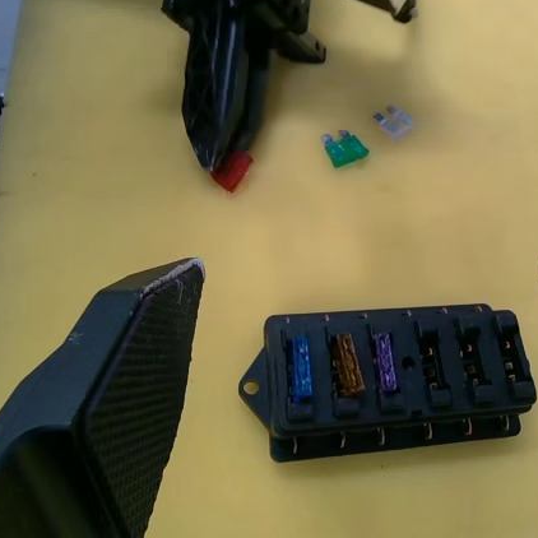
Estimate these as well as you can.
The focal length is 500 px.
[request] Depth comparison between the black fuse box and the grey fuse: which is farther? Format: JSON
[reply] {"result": "grey fuse"}
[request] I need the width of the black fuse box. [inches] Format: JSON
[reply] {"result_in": 2}
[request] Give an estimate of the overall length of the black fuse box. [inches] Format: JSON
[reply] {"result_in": 4}
